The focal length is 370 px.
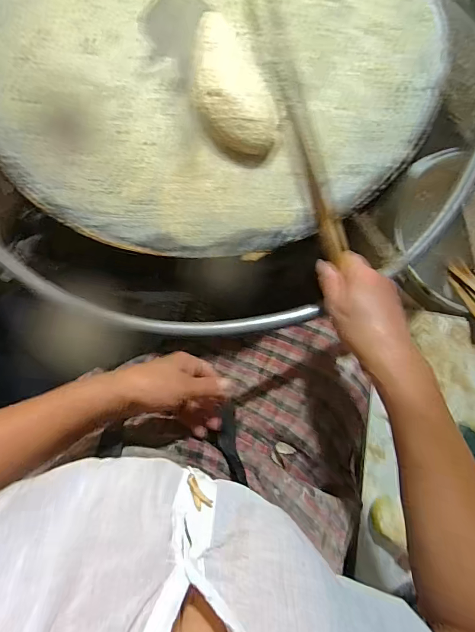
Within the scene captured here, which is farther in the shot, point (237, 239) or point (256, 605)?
point (237, 239)

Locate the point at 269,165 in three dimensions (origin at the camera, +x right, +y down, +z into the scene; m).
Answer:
(0.038, -0.188, 0.438)

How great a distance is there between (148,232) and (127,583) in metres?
0.331

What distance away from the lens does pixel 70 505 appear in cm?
23.8

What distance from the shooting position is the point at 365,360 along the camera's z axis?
358 millimetres

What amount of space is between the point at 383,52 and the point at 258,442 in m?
0.536

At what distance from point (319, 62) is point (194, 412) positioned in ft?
1.518

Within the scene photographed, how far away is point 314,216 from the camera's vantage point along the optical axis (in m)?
0.437

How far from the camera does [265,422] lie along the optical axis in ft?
1.722

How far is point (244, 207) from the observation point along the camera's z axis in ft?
1.428

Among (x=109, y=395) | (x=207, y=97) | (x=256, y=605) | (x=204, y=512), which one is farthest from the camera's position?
(x=207, y=97)

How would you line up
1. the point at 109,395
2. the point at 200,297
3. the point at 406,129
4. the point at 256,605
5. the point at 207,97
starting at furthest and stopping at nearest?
the point at 200,297 → the point at 406,129 → the point at 207,97 → the point at 109,395 → the point at 256,605

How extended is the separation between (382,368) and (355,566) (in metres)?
0.393

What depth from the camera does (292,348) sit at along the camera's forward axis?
21.98 inches

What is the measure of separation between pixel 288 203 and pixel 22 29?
44.3 centimetres

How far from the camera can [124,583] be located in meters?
0.215

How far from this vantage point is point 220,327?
0.460 metres

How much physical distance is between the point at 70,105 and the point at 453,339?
664 millimetres

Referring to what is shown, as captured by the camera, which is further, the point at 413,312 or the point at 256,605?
the point at 413,312

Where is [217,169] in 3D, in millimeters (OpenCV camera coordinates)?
(-26, -183, 434)

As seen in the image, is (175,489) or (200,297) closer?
(175,489)

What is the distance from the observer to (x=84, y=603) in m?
0.200

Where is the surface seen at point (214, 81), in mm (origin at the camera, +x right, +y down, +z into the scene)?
(-28, -278, 399)
